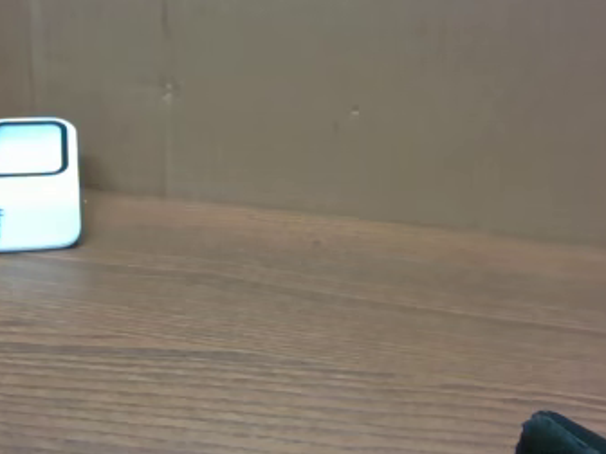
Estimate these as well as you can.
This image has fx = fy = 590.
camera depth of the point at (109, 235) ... 0.541 m.
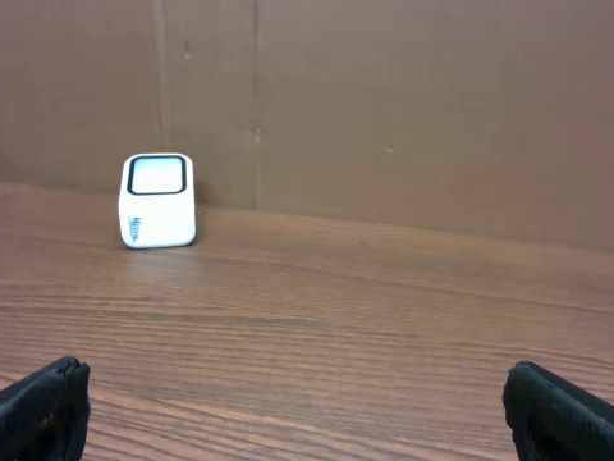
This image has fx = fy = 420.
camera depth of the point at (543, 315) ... 0.437 m.
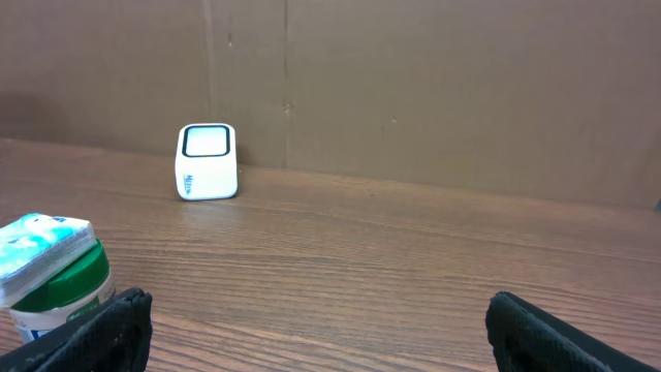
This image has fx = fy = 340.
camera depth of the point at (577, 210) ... 0.561 m.
